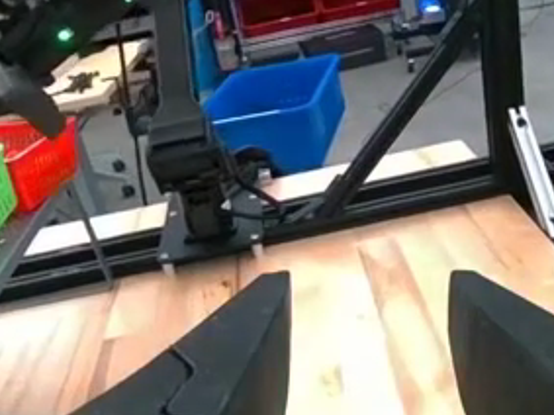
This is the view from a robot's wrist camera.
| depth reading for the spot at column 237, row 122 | 74.1 inches |
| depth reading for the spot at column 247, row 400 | 2.9 inches |
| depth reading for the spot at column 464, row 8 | 25.9 inches |
